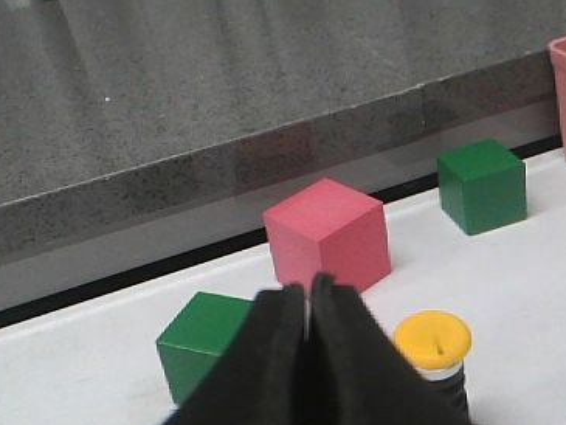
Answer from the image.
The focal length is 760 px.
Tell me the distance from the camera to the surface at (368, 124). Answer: ~0.569 m.
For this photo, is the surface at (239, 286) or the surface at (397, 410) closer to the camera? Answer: The surface at (397, 410).
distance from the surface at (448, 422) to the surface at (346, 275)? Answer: ~0.438 m.
